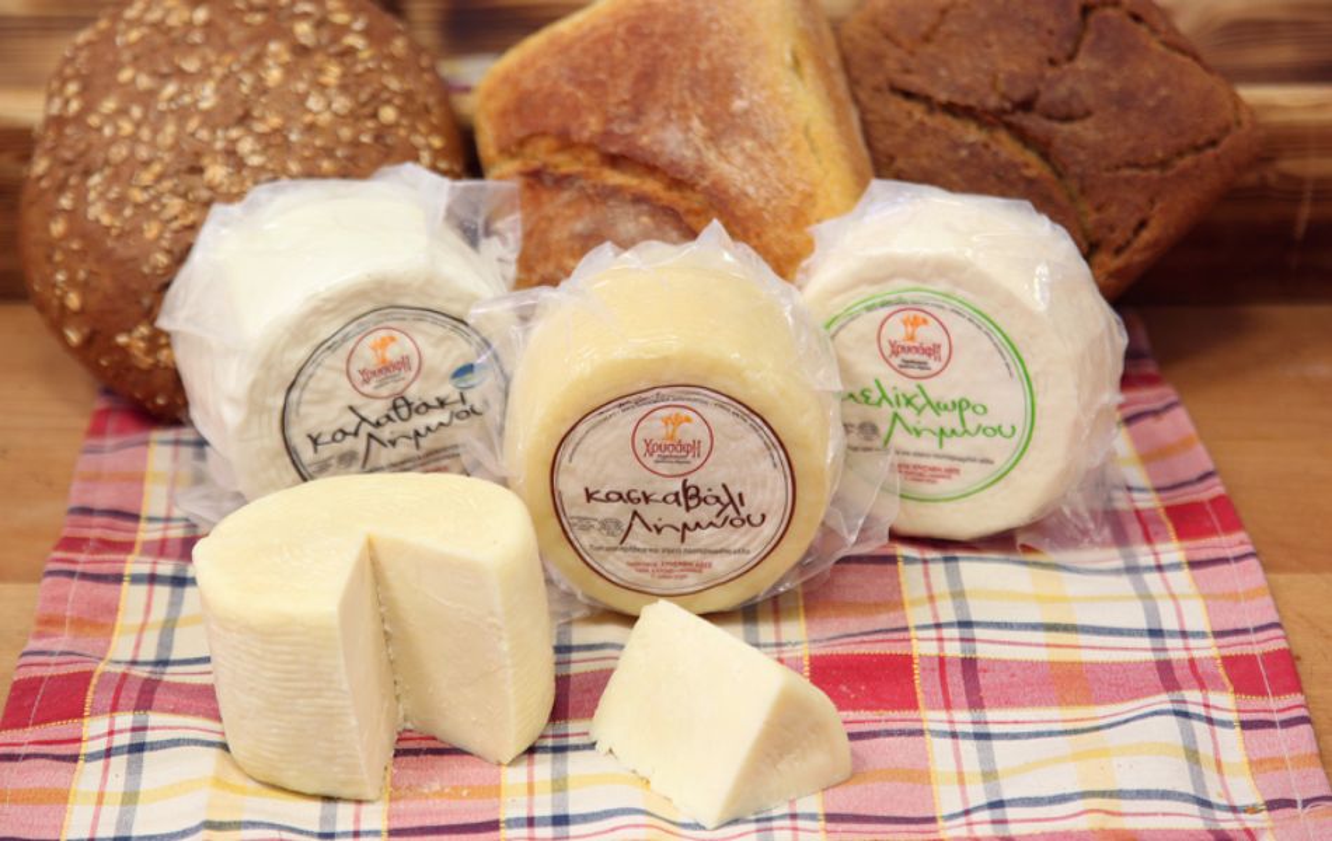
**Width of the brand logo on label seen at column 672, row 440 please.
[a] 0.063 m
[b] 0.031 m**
[b]

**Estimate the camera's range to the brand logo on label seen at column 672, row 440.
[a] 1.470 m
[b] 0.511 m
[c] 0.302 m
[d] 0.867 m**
[d]

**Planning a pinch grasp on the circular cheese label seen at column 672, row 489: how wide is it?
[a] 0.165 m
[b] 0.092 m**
[b]

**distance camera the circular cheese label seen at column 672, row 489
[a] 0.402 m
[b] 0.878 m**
[b]

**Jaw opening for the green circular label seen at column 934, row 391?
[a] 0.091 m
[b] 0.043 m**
[a]

